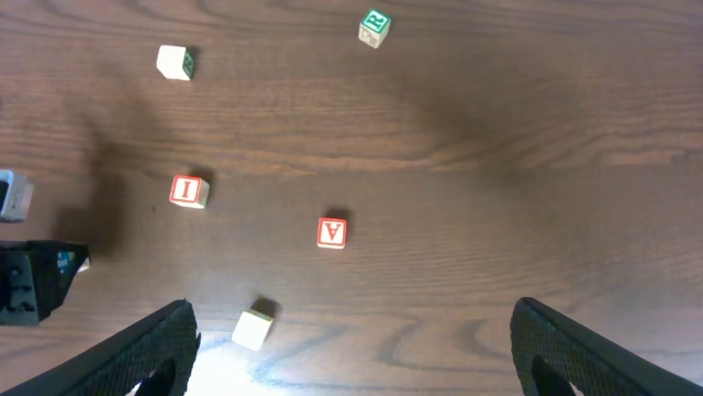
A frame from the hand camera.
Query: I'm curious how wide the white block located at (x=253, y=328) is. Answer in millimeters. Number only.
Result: 32
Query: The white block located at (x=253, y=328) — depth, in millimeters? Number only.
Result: 371
